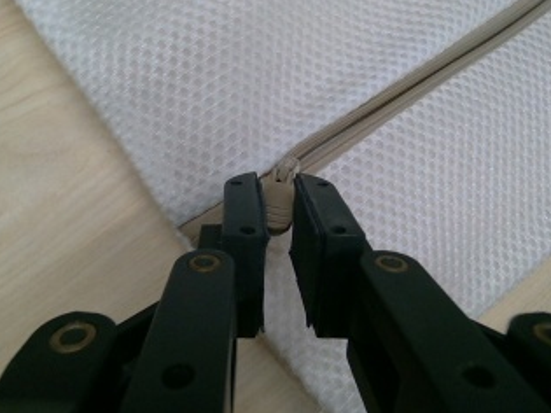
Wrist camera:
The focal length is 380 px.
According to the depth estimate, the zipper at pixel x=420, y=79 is 15.6cm from the camera.
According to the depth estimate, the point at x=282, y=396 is 12.6cm from the camera.
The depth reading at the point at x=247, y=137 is 13.5cm.
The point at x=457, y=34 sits 16.2cm from the camera.
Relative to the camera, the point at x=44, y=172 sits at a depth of 11.9cm.
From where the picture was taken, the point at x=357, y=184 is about 14.1cm away.
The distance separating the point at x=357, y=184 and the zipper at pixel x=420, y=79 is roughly 5.4cm.
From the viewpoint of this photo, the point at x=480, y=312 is 14.6cm away.
